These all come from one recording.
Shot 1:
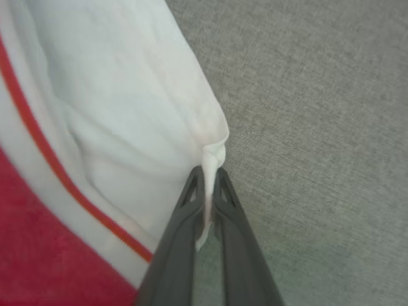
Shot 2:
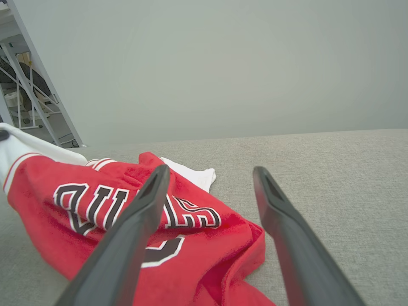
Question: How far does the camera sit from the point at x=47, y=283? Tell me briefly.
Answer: Around 213 millimeters.

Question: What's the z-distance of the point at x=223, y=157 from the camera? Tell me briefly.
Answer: Roughly 367 millimeters.

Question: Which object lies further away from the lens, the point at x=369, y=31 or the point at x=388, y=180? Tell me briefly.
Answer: the point at x=369, y=31

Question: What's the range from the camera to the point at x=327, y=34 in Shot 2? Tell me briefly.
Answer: It's roughly 489 millimeters from the lens.

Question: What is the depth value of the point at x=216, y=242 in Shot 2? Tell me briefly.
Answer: Around 186 millimeters.

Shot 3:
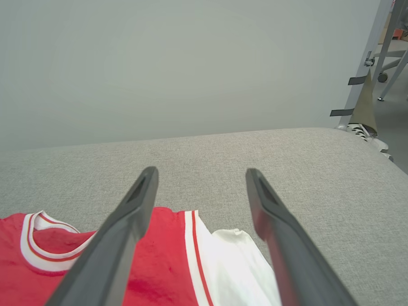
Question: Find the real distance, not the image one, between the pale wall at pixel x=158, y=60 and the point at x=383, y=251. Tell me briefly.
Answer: My estimate is 548 millimeters.

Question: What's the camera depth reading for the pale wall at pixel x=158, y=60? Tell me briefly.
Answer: It's about 545 millimeters away.

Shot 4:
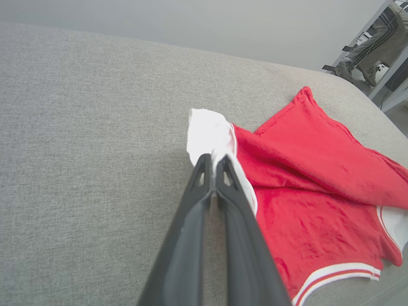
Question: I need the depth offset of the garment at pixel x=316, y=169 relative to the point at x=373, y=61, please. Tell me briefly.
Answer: Something like -1275 millimeters.

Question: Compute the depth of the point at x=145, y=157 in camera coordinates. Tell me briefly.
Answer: 230 millimeters from the camera.

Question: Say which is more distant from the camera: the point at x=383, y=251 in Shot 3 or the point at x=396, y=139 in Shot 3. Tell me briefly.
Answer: The point at x=396, y=139 in Shot 3 is further.

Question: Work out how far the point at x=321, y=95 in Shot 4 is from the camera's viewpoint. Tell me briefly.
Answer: Close to 468 millimeters.

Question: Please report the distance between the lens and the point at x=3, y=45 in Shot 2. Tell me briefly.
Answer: Approximately 1132 millimeters.

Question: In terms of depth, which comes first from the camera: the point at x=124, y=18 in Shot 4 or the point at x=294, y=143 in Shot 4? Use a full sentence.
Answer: It looks like the point at x=294, y=143 in Shot 4 is nearer.

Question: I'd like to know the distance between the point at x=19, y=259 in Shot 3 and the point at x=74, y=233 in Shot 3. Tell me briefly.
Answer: Roughly 62 millimeters in a straight line.

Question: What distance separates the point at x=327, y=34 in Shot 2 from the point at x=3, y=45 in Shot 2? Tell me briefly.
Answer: My estimate is 1623 millimeters.

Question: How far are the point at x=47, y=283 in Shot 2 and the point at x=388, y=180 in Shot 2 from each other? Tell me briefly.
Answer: Straight line: 420 millimeters.

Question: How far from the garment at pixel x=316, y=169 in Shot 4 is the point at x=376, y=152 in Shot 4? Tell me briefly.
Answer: approx 200 millimeters

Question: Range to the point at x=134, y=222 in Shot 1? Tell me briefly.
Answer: Looks like 92 millimeters.

